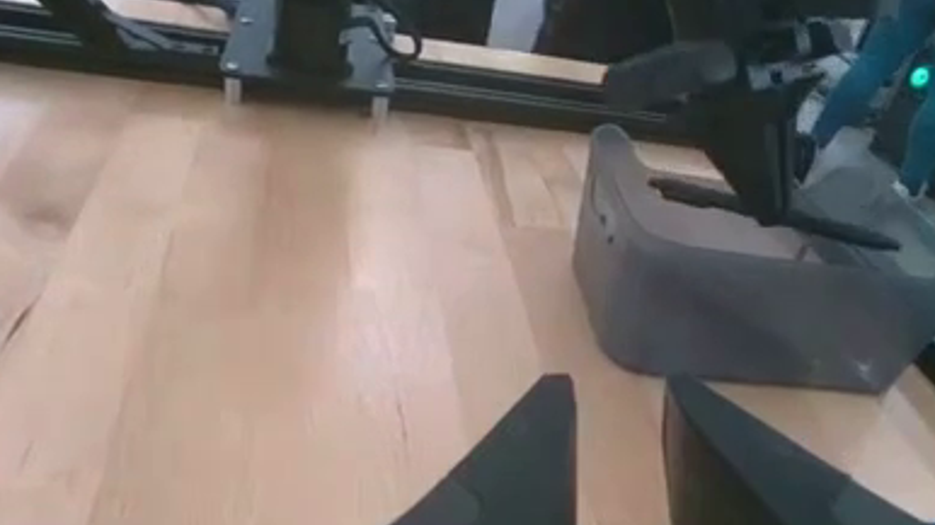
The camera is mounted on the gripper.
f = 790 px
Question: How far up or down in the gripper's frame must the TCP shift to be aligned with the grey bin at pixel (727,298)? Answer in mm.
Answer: The gripper's vertical error to the grey bin at pixel (727,298), expressed in its own frame, is 82 millimetres down.

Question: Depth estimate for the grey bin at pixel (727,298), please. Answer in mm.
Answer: The distance from the camera to the grey bin is 384 millimetres.

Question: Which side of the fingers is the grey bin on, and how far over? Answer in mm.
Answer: The side offset from the fingertips to the grey bin works out to 85 millimetres right.

